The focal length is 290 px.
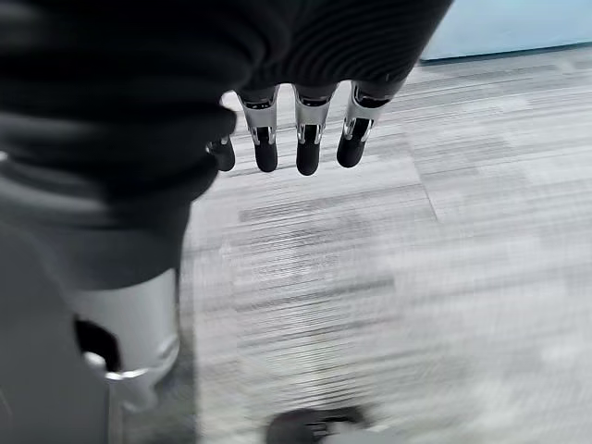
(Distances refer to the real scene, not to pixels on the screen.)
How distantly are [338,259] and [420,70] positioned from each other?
1.845 ft

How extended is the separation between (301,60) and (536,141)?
0.821 meters

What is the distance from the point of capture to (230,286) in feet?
2.027

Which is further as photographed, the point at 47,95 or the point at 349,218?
the point at 349,218

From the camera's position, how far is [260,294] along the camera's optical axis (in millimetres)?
605

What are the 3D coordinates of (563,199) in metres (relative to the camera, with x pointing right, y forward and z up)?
(0.582, 0.600, 0.079)

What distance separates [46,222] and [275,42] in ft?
0.204

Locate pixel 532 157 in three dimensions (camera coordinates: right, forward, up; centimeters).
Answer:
(55.0, 64.0, 17.5)

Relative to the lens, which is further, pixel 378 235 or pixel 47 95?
pixel 378 235

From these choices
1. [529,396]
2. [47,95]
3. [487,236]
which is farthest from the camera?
[487,236]

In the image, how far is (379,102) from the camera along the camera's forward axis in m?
0.131

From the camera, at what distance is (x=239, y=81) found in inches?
2.71

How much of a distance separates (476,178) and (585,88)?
1.356ft

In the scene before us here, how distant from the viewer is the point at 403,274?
58.3cm

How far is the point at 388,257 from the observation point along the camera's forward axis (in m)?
0.597

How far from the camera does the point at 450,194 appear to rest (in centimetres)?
62.7

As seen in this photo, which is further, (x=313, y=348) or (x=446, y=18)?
(x=446, y=18)

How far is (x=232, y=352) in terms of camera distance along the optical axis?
22.62 inches

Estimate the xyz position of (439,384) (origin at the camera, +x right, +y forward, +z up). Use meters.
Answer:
(0.278, 0.517, -0.261)

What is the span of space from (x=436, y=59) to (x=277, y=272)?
70.4 centimetres

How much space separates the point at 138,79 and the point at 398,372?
602 millimetres

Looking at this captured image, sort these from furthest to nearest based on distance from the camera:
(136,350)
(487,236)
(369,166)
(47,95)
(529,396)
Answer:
(369,166) → (487,236) → (529,396) → (136,350) → (47,95)

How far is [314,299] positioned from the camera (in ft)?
1.930
